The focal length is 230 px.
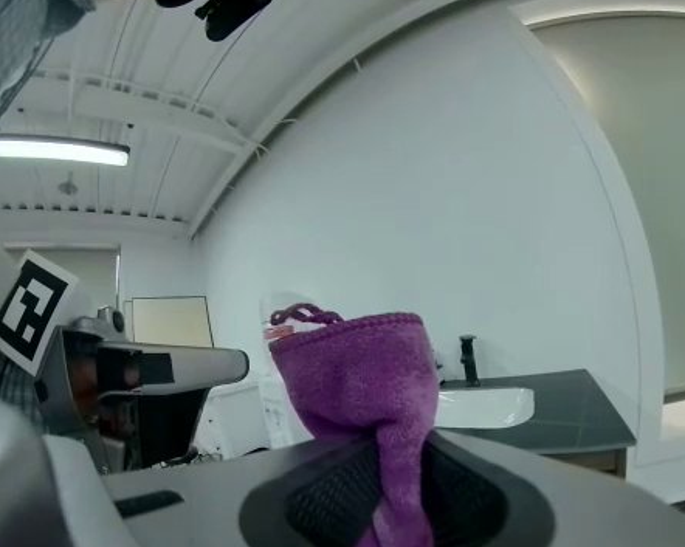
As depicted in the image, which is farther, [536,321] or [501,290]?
[501,290]

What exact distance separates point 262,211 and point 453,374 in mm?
1880

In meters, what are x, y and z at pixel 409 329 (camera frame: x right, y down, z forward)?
(0.028, 0.023, 0.093)

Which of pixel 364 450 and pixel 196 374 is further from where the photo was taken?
pixel 196 374

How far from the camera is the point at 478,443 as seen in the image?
65 mm

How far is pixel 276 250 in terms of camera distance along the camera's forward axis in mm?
1782

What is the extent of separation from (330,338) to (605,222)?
975 mm

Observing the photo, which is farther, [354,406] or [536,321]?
[536,321]

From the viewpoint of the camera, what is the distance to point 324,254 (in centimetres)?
139.5

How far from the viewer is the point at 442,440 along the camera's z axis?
0.241 ft

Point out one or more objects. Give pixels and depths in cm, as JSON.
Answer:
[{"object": "purple cloth", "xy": [358, 399], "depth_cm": 8.8}]

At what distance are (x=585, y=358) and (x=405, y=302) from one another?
0.75m

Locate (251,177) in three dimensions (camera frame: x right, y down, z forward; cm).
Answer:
(-88.6, -93.0, 225.8)

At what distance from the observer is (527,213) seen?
0.68 m

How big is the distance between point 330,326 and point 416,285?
923 millimetres

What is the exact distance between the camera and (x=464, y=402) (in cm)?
64.2

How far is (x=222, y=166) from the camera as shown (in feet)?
8.22

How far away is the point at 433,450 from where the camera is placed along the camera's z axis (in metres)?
0.07
